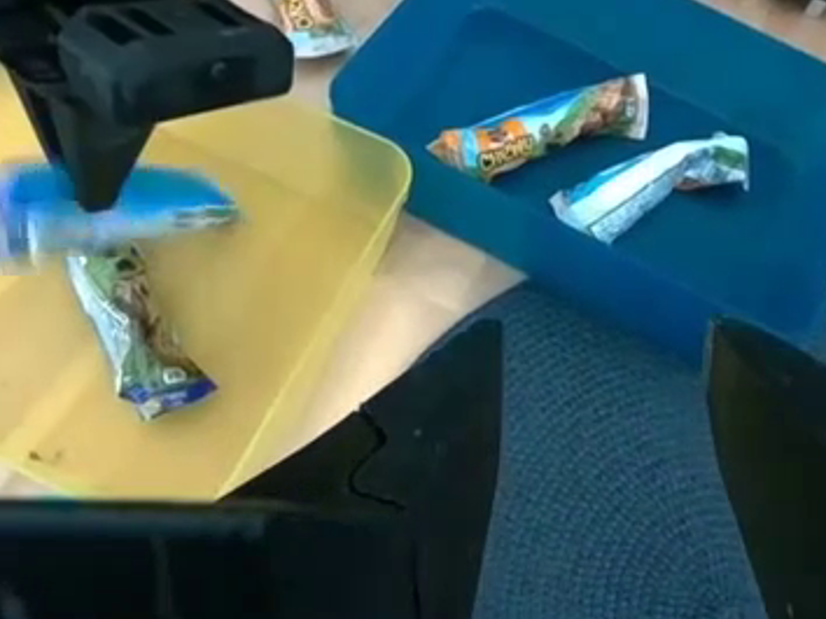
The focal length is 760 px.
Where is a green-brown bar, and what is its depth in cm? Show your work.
Position in the image: (136, 332)
Endpoints: (91, 256), (175, 407)
Apparent size = √((175 - 91)² + (407 - 256)²) = 173 px
Real size ≈ 7.9 cm
Depth = focal length × real size / apparent size = 760 × 7.9 / 173 = 34.7 cm
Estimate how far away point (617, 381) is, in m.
0.383
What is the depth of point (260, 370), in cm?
35.2
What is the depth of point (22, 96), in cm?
26.5
